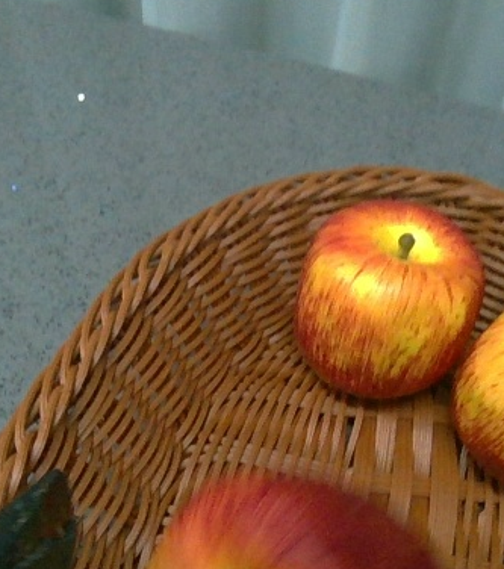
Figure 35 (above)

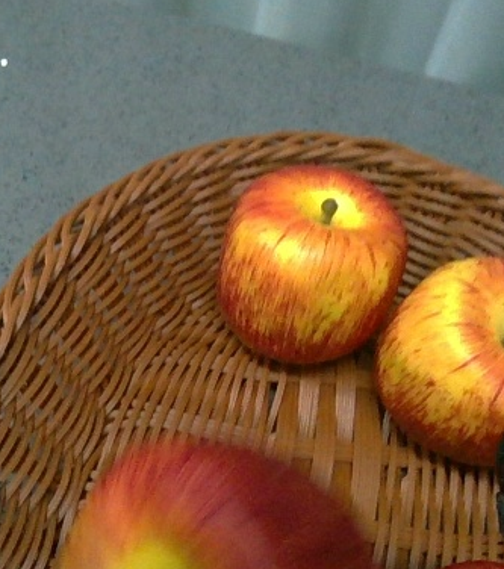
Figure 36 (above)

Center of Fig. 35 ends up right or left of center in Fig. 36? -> Left
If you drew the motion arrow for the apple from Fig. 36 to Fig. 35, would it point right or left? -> Right
